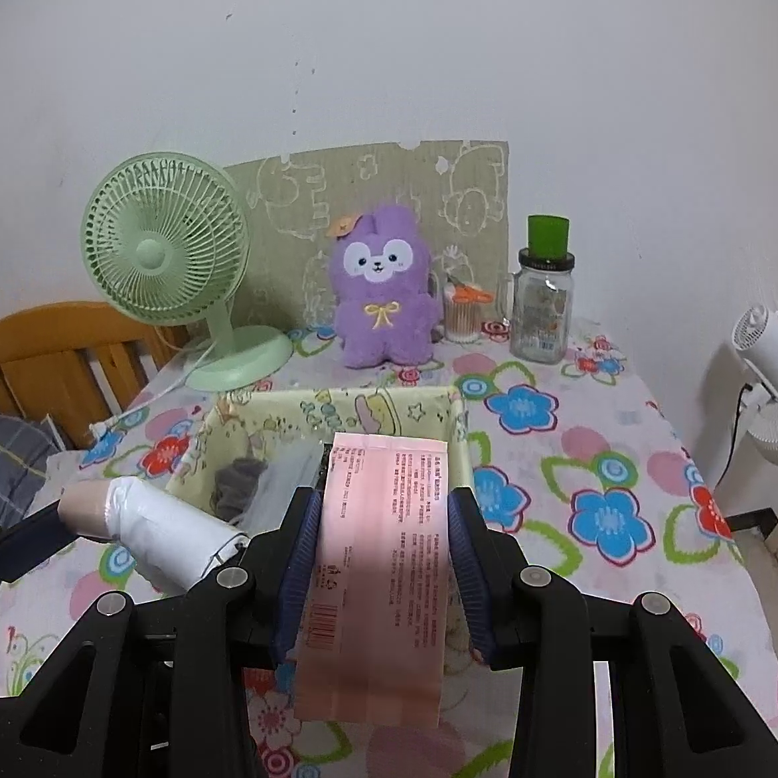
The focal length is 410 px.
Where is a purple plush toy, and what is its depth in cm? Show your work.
Location: (387, 314)
Endpoints: (334, 291), (428, 282)
Apparent size = √((428 - 334)² + (291 - 282)²) = 94 px
Real size ≈ 12.4 cm
Depth = focal length · real size / apparent size = 410 · 12.4 / 94 = 54.1 cm
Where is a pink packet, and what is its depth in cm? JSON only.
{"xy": [372, 644], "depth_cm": 9.7}
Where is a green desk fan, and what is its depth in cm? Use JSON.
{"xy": [166, 230], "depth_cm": 36.7}
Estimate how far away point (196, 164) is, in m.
0.348
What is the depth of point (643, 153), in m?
0.447
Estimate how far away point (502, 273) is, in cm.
59.1
